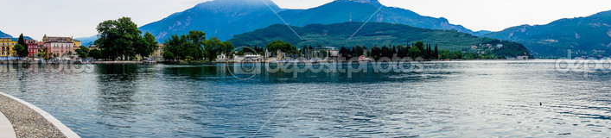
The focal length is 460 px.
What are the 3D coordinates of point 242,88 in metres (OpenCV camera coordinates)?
(-6.26, 1.94, 46.03)

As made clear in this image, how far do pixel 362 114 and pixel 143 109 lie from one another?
41.4 feet

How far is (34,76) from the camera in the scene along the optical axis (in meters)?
68.5

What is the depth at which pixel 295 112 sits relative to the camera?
25.6 m

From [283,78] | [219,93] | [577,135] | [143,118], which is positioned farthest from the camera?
[283,78]

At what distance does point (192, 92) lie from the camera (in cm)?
4008

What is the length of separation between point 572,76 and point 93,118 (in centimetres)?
7546

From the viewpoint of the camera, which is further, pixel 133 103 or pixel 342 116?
pixel 133 103

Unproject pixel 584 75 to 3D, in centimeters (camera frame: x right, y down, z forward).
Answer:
(4862, 113, 7755)

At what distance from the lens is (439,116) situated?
23917 mm

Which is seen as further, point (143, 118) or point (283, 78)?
point (283, 78)

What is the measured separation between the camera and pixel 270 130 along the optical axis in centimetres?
1931

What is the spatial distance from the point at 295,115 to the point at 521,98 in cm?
2021

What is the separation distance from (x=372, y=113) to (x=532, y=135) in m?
9.03

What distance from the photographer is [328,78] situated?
2684 inches

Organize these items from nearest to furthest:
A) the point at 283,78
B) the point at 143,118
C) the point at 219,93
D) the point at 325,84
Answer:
the point at 143,118 < the point at 219,93 < the point at 325,84 < the point at 283,78

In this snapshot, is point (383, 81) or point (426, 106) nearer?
point (426, 106)

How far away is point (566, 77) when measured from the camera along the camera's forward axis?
7128 cm

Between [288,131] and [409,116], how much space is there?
26.4 ft

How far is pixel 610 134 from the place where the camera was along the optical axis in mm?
18485

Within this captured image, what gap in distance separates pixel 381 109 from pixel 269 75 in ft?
170

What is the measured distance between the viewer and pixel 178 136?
17.6 metres

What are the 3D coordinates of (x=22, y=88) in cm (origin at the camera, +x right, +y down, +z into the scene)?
(-2576, 176, 4293)
